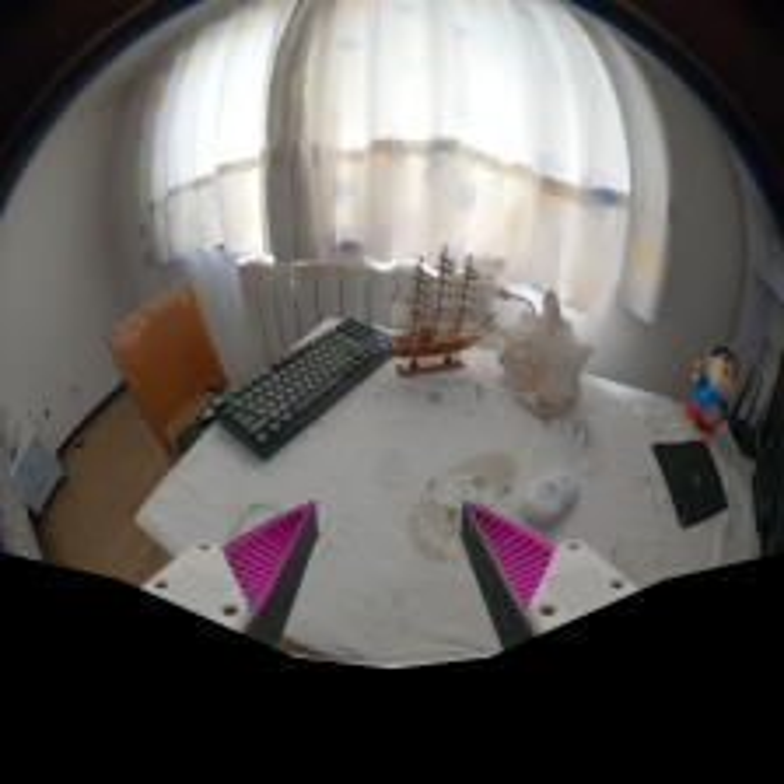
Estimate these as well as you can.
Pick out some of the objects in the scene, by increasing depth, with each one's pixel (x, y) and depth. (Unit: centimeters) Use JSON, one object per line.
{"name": "white computer mouse", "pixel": [547, 498], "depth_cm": 33.9}
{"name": "black keyboard", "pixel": [264, 411], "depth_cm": 42.3}
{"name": "large conch shell", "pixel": [540, 358], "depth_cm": 48.6}
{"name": "wooden model sailing ship", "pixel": [446, 313], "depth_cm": 51.7}
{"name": "orange wooden chair", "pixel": [166, 355], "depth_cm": 70.7}
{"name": "white radiator", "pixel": [281, 302], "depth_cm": 95.9}

